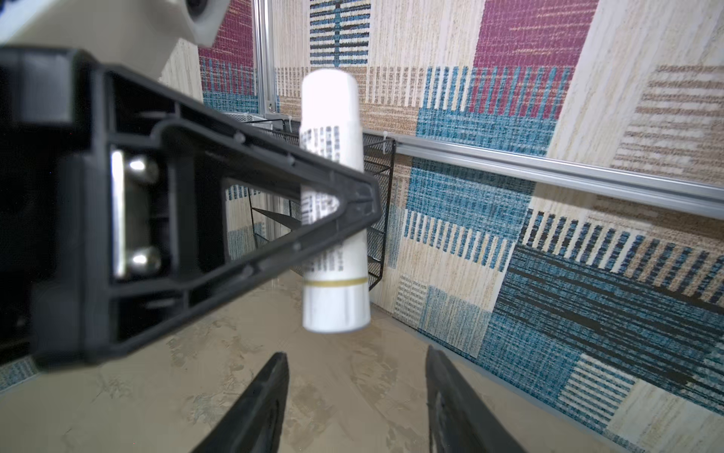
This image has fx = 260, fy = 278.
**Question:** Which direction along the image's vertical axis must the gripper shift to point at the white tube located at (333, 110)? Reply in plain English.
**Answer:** In the picture, up.

